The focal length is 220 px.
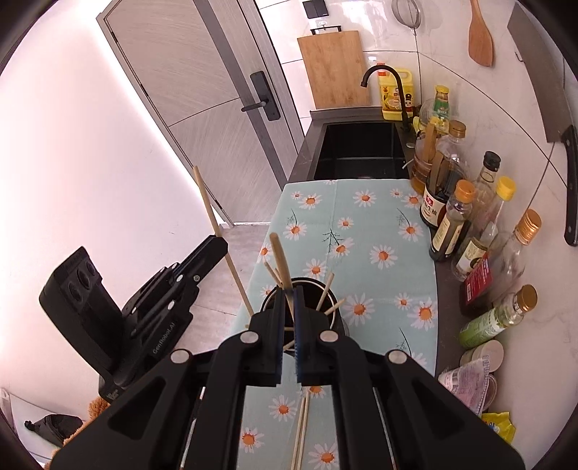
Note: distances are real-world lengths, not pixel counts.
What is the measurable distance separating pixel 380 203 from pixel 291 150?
2.583 feet

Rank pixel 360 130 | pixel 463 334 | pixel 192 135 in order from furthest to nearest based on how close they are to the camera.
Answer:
1. pixel 192 135
2. pixel 360 130
3. pixel 463 334

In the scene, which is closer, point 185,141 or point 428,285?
point 428,285

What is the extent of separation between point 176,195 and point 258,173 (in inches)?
25.13

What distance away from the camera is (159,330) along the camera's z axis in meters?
0.120

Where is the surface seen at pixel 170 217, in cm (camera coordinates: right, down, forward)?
(-84.4, -16.1, 143.8)

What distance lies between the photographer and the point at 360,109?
0.829 m

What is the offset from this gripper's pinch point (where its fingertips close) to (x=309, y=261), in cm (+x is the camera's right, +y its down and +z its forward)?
(4.8, 1.3, 37.7)

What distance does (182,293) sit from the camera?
0.472ft

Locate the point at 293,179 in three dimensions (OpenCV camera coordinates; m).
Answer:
(0.021, -0.195, 0.706)

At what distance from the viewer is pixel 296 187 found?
0.672 metres

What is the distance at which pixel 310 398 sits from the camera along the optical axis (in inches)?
12.90

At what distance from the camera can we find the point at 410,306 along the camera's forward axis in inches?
14.60

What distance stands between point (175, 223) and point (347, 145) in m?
1.271

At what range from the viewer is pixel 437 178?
35.2 centimetres

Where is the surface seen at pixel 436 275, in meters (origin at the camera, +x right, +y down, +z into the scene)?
(0.313, 0.074, 0.385)

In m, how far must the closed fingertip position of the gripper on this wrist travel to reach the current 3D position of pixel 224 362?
0.069

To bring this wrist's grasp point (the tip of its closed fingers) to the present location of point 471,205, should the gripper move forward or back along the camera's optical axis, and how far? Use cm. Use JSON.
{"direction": "forward", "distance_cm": 14.1}

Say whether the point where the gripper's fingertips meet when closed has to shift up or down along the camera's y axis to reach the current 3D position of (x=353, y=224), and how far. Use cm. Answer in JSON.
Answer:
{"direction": "up", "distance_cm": 7.4}

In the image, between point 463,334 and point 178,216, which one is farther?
point 178,216

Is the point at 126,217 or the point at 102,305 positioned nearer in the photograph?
the point at 102,305

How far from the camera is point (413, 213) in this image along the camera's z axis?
1.612 ft

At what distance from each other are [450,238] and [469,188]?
0.114 meters

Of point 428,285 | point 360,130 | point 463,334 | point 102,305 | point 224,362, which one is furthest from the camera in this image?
point 360,130

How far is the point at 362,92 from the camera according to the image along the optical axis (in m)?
0.764

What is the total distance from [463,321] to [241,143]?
131.4 centimetres

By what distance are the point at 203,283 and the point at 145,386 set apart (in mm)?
1802
